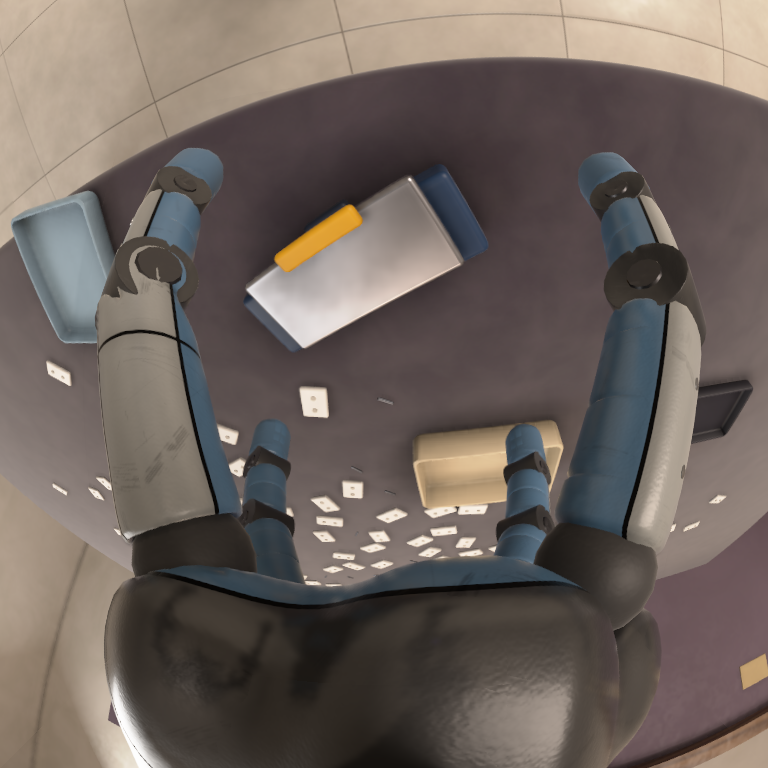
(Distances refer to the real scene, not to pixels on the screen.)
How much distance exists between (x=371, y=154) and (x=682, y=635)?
1.477 metres

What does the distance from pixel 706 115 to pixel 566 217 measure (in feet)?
0.401

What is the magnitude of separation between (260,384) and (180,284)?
24.7cm

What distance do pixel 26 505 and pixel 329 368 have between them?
2.852 m

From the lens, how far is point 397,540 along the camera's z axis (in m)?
0.507

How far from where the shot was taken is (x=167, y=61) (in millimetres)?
590

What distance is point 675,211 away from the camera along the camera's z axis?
6.95 inches

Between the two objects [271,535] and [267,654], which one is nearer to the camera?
[267,654]

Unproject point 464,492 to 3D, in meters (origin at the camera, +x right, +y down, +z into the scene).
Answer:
(0.082, 0.111, 0.375)

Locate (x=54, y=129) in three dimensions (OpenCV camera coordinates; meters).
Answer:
(-0.972, -0.751, 0.647)

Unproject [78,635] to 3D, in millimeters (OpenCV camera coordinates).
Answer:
(-2047, 1685, 1585)

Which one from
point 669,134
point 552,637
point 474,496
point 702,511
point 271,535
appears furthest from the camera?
point 702,511

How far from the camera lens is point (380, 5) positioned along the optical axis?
53.6 centimetres

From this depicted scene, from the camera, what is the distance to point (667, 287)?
0.050 m

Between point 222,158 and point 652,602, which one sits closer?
point 222,158

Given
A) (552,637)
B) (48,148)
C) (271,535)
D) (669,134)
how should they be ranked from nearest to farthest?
1. (552,637)
2. (271,535)
3. (669,134)
4. (48,148)

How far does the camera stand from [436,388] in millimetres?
295

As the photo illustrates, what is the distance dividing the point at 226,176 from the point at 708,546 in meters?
1.121

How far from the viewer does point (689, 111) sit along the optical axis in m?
0.130

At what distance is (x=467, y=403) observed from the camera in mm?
305

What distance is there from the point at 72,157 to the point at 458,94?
123.4 cm

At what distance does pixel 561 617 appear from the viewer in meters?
0.025

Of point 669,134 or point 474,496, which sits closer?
point 669,134
